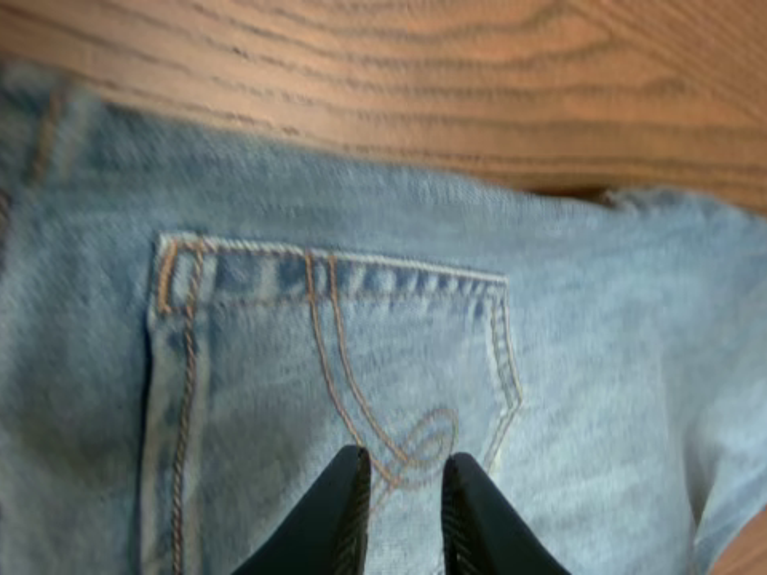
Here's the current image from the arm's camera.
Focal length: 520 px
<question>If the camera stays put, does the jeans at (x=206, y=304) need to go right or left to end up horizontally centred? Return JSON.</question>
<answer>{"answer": "right"}</answer>
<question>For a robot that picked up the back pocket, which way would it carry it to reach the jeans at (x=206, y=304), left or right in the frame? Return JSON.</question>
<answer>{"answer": "left"}</answer>
